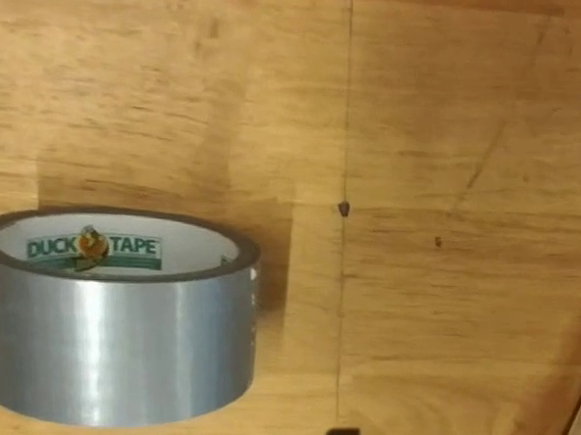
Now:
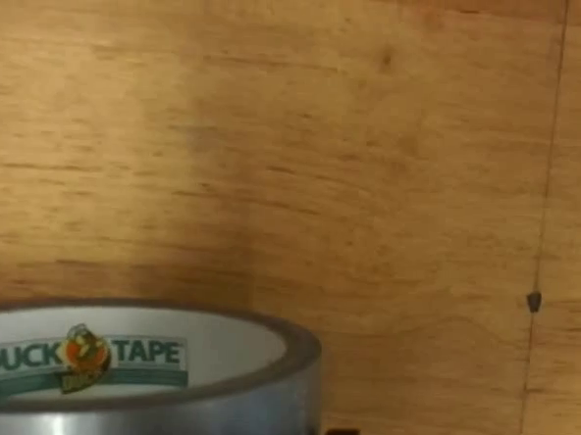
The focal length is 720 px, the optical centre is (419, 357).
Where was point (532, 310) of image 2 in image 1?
[343, 215]
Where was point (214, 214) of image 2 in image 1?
[97, 140]
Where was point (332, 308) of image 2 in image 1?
[189, 209]
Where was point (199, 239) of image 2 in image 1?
[88, 158]
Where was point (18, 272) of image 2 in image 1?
out of view
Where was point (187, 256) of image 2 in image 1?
[81, 170]
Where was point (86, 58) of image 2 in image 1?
out of view
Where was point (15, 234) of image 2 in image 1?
out of view
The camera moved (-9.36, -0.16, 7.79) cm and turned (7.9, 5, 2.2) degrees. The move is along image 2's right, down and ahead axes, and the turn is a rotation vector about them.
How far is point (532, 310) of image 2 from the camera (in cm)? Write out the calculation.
Same point in image 1: (343, 215)
Lens distortion: small
Corrected for the turn = (343, 215) rotated by (-7.9, -5, -2.2) degrees = (277, 319)
Disparity in x = 277 - 532 = -255 px
Pixels from centre = 277 - 419 = -142 px
Depth = (focal length * move right - pixels from centre * move ahead) / disparity = (720 * (-9.36) - (-142) * 7.79) / (-255) = (-6739.2 - (-1106.18)) / (-255) = -5633.02 / (-255) = 22.1 cm
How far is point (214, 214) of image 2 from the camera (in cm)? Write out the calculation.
Same point in image 1: (97, 140)
Lens distortion: small
Corrected for the turn = (97, 140) rotated by (-7.9, -5, -2.2) degrees = (23, 251)
Disparity in x = 23 - 214 = -191 px
Pixels from centre = 23 - 419 = -396 px
Depth = (focal length * move right - pixels from centre * move ahead) / disparity = (720 * (-9.36) - (-396) * 7.79) / (-191) = (-6739.2 - (-3084.84)) / (-191) = -3654.36 / (-191) = 19.1 cm
